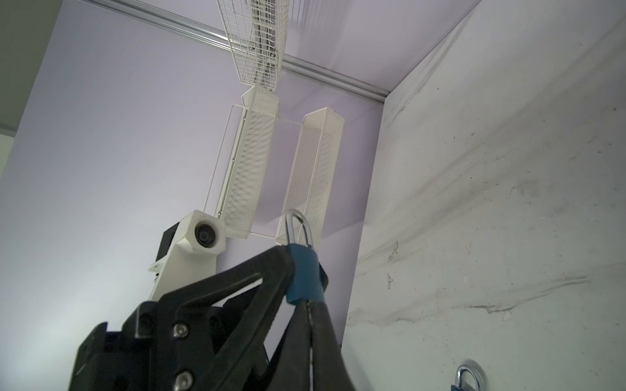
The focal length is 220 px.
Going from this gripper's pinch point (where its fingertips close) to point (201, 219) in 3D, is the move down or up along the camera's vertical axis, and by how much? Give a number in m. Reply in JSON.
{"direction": "up", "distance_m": 0.028}

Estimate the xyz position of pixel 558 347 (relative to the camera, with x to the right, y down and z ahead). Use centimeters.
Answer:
(20.6, 12.3, 18.1)

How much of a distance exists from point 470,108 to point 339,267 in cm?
48.0

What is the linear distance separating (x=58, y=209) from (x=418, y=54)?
952mm

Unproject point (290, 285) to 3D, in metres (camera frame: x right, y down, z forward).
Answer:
(-0.008, 0.041, 0.099)

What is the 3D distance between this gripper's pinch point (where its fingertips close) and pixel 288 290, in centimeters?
1.2

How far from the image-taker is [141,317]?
0.112 metres

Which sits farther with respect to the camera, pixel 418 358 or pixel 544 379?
pixel 418 358

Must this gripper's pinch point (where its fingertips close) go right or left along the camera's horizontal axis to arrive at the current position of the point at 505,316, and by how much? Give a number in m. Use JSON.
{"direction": "right", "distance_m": 0.201}

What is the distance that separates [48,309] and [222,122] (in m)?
0.589

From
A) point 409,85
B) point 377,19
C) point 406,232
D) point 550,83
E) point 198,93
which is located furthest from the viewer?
point 198,93

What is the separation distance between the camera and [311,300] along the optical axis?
98mm

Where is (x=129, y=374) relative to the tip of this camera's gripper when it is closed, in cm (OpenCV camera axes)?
(-8.0, 2.8, 0.4)

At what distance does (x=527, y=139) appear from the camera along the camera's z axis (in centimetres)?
24.2

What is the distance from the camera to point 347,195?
0.670 meters

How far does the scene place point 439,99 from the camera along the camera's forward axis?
0.413 meters

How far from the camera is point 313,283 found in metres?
0.103

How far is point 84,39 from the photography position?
0.581 m

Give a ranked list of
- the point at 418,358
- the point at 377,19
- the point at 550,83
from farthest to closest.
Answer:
the point at 377,19 > the point at 418,358 > the point at 550,83

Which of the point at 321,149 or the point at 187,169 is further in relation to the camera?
the point at 187,169

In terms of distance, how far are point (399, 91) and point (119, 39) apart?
2.522 feet

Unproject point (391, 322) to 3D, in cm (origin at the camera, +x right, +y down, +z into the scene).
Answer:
(15.0, 22.8, 40.2)

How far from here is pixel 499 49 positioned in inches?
11.97

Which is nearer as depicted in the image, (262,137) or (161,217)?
(262,137)

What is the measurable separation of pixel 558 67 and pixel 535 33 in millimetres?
63

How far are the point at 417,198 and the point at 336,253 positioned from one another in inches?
12.24

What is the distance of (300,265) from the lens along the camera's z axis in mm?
105
